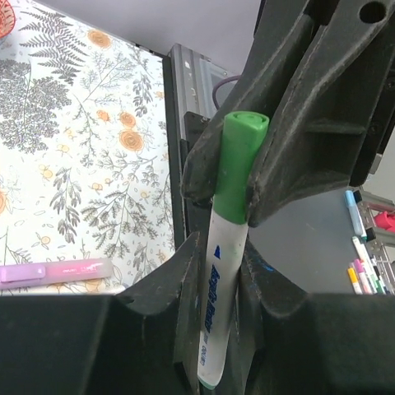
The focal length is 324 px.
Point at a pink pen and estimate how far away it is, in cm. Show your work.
Location: (53, 272)
Endpoints: (51, 262), (53, 283)
Size in pixels = √((53 − 51)² + (283 − 262)²) = 21 px
Physical size ≈ 2.3 cm
Depth = focal length × physical size / size in pixels = 324 × 2.3 / 21 = 35.5 cm
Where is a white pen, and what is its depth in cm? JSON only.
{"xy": [211, 296], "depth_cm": 11.0}
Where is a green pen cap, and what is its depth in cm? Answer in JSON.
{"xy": [236, 165], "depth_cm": 8.5}
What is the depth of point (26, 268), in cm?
33.1
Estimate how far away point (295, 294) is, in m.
0.077
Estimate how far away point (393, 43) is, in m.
0.110
